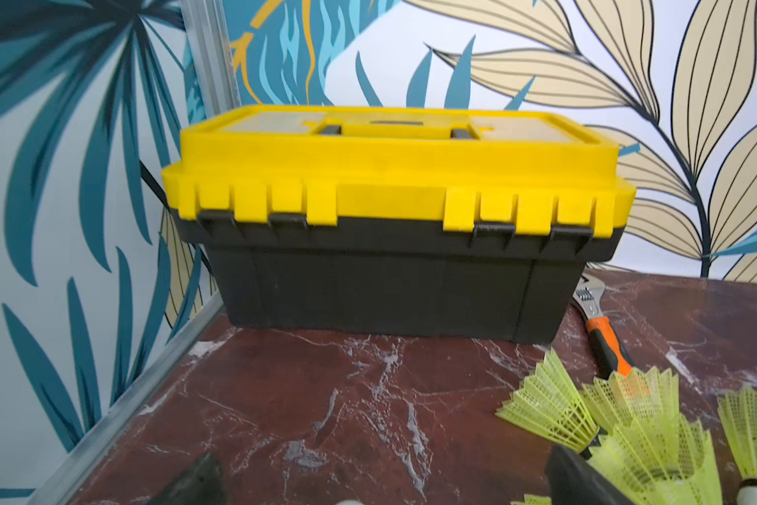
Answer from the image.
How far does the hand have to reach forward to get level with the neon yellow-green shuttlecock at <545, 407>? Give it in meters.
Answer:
0.103 m or so.
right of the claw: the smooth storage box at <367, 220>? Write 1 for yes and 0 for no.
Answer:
0
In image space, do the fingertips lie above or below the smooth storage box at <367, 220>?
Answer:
In the photo, the fingertips are below the smooth storage box at <367, 220>.
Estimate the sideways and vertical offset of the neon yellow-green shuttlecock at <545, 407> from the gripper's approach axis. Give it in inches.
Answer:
Shift 4.4 in to the right and 3.6 in down.
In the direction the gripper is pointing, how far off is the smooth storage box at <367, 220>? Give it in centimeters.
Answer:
18.0 cm from the fingertips.
